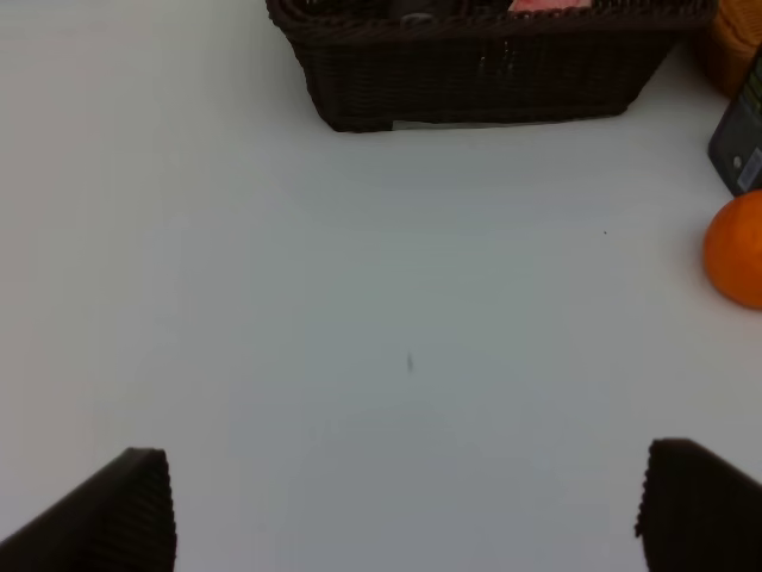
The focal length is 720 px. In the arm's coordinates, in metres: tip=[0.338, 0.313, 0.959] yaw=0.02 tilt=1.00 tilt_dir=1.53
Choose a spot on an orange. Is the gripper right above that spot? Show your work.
Orange: pixel (736, 249)
Spot straight below the gripper: below the image
Error right in the image ≈ 0.230 m
Error up in the image ≈ 0.222 m
Image right, in the arm's axes = (cos(yaw), sin(yaw)) = (cos(0.02), sin(0.02)) = (1.000, 0.020)
Image up, in the arm's axes = (-sin(yaw), cos(yaw)) = (-0.020, 1.000)
Move = error right * image right + error up * image up = 0.230 * (1.000, 0.020) + 0.222 * (-0.020, 1.000) = (0.226, 0.227) m
Goal = tip + move = (0.338, 0.313) + (0.226, 0.227) = (0.564, 0.540) m
Distance to move = sqrt(0.226^2 + 0.227^2) = 0.320 m
Lined up (within 0.02 m)? 0.320 >= 0.02, so no
